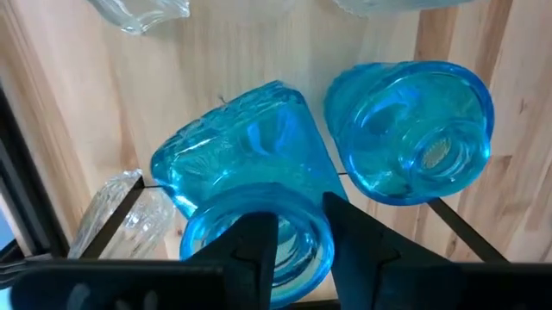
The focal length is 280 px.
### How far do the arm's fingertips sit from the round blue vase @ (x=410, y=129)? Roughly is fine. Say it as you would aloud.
five centimetres

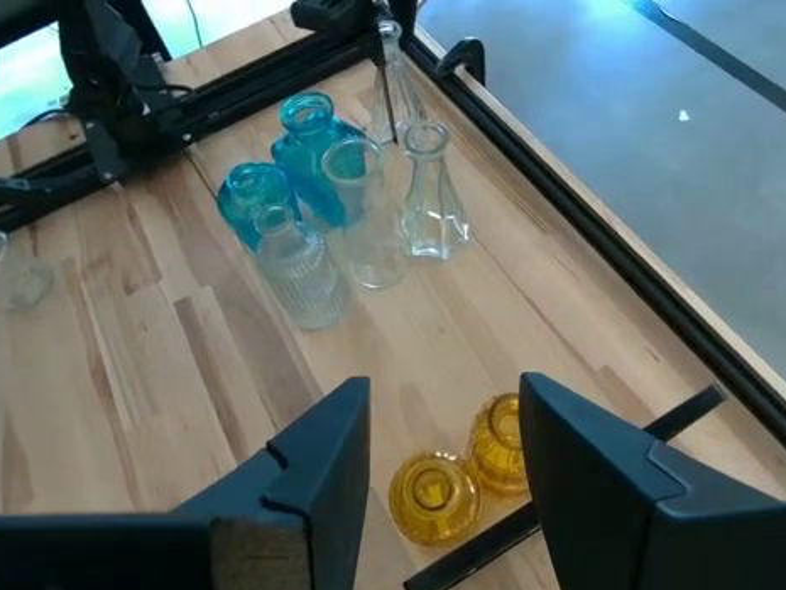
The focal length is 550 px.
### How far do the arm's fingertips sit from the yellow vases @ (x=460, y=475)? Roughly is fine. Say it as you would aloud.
twenty-five centimetres

